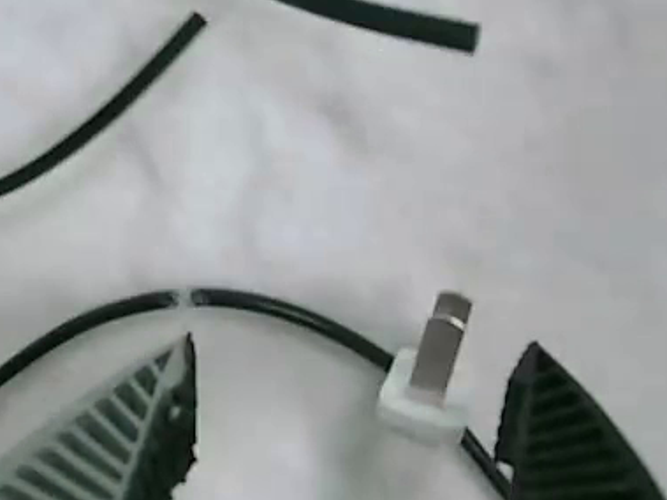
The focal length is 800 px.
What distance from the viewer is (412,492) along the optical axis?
15.9 centimetres

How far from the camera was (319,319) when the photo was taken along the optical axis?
0.473 feet

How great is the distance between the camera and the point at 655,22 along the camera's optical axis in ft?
0.45

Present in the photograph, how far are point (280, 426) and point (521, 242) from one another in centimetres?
5.5

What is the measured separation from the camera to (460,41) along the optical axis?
0.13 meters

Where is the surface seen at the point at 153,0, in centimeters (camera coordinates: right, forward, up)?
(-3.0, 13.0, 4.2)

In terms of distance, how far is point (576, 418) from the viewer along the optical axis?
4.32 inches

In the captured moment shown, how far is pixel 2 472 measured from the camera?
0.314 feet

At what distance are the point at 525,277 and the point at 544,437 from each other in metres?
0.04

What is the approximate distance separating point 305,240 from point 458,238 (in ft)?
0.09

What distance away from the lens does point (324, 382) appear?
0.15 m

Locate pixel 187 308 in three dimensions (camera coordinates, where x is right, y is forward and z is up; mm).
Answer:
(-26, 144, -11)

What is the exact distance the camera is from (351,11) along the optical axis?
0.13 m

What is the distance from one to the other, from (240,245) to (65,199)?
0.03 metres

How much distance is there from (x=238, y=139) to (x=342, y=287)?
0.03m

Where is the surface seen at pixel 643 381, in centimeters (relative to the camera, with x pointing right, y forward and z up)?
(5.5, 15.5, -2.3)

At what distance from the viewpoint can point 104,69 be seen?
13.2 cm

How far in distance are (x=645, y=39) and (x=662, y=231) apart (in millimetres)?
33
